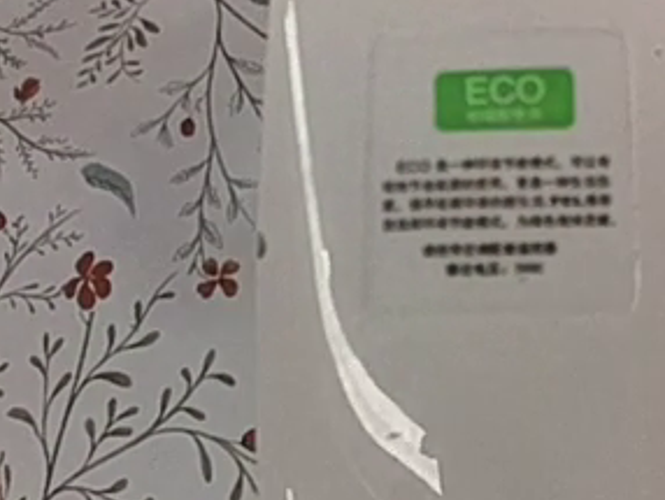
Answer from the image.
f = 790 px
Query: distance camera the spot at pixel (x=445, y=422)
Result: Approximately 78mm.
Query: Depth check: which is nearer the camera, the spot at pixel (x=231, y=224) or the spot at pixel (x=352, y=77)?
Result: The spot at pixel (x=352, y=77) is closer.
Query: Which of the spot at pixel (x=645, y=31) and the spot at pixel (x=119, y=452) is at the greater distance from the camera?
Result: I'd go with the spot at pixel (x=119, y=452).
